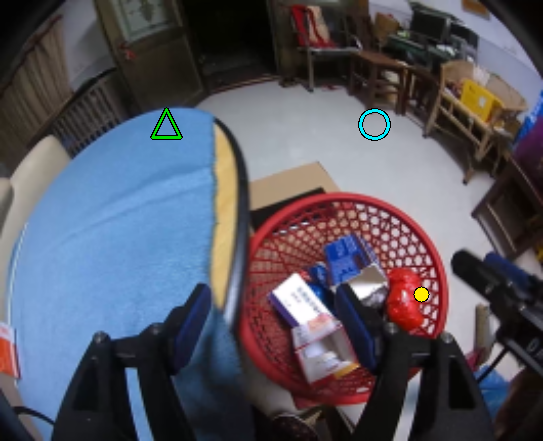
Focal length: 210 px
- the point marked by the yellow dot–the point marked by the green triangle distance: 21 inches
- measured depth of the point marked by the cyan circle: 50 inches
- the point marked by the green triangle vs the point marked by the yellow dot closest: the point marked by the yellow dot
